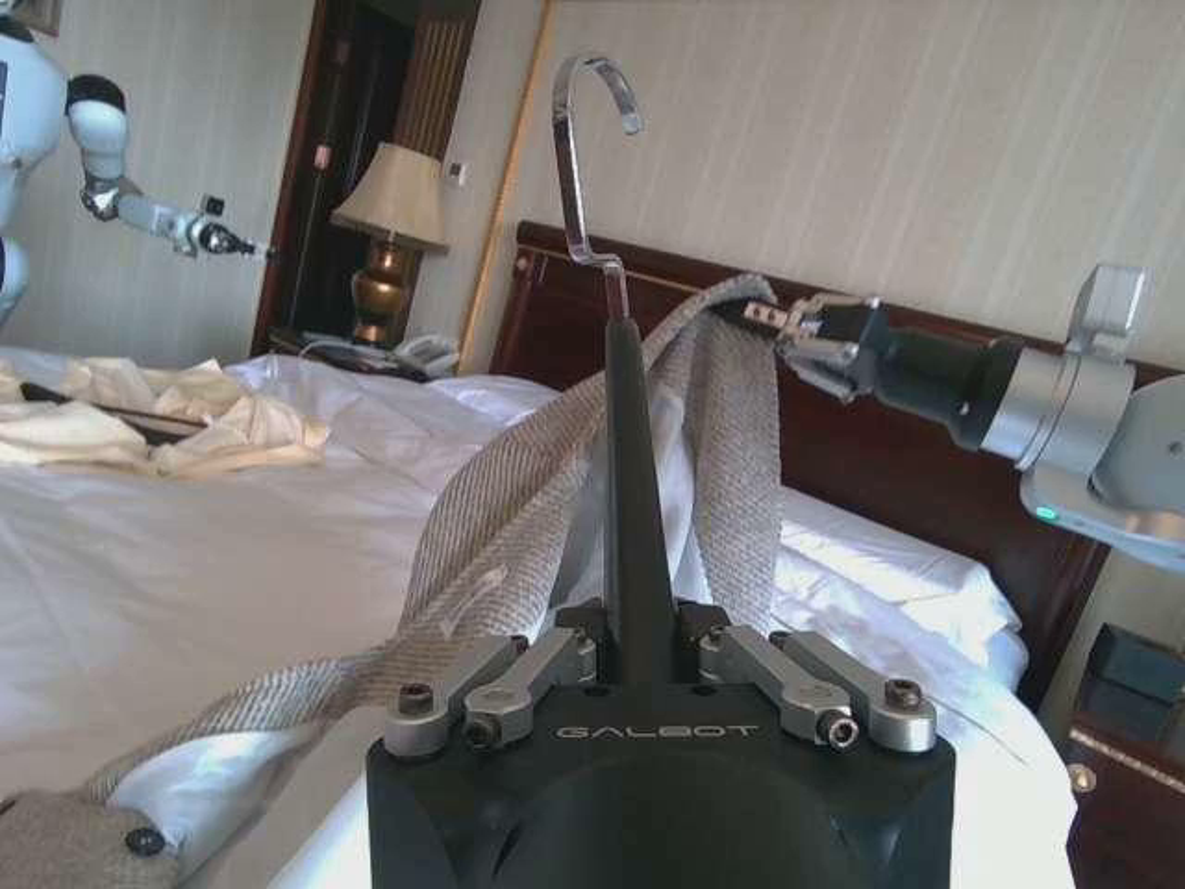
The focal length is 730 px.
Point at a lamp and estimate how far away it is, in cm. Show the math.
Location: (393, 204)
Edges: (382, 143), (394, 318)
Apparent size = √((394 - 382)² + (318 - 143)²) = 175 px
True size ≈ 62.7 cm
Depth = focal length × true size / apparent size = 730 × 62.7 / 175 = 261.5 cm
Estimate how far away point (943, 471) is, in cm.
176.2
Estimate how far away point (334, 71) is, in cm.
349.1
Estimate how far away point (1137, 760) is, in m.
1.140
